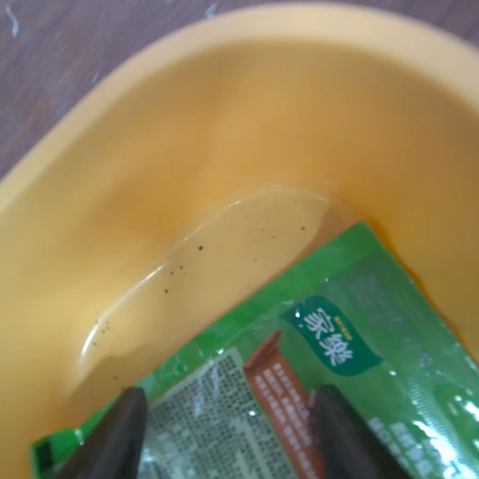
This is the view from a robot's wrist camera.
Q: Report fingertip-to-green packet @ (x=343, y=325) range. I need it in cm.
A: roughly 4.8 cm
